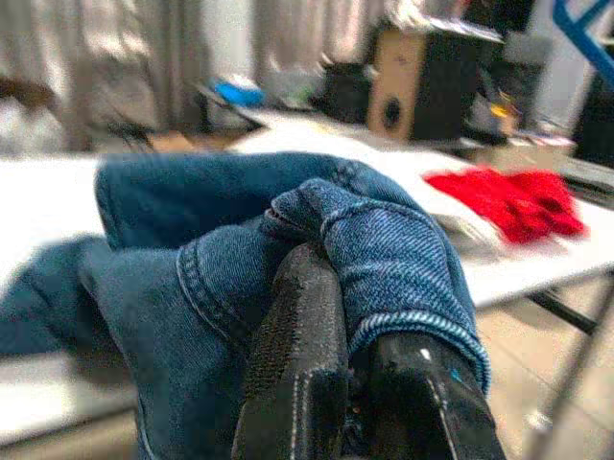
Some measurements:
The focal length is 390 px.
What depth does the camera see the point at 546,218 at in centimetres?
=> 53.9 cm
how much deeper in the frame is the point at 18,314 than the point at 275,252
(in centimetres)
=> 14.9 cm
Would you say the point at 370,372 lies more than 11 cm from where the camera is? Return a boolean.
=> false
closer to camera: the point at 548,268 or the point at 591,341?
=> the point at 548,268
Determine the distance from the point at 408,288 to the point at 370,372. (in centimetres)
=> 1.5 cm
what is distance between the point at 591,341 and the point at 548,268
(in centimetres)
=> 42.7 cm
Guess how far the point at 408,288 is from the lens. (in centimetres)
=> 6.6 cm
